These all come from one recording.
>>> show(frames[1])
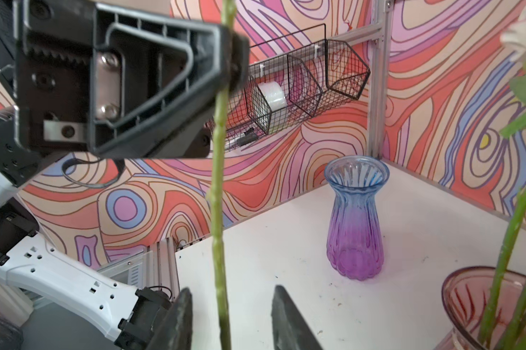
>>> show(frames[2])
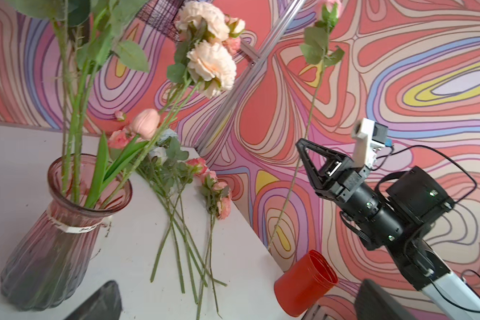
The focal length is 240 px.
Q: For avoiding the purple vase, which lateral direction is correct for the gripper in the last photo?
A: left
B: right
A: B
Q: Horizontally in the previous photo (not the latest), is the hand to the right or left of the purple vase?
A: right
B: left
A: B
